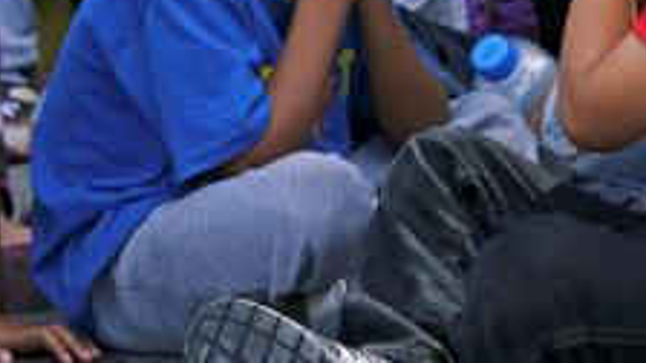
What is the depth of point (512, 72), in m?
8.977
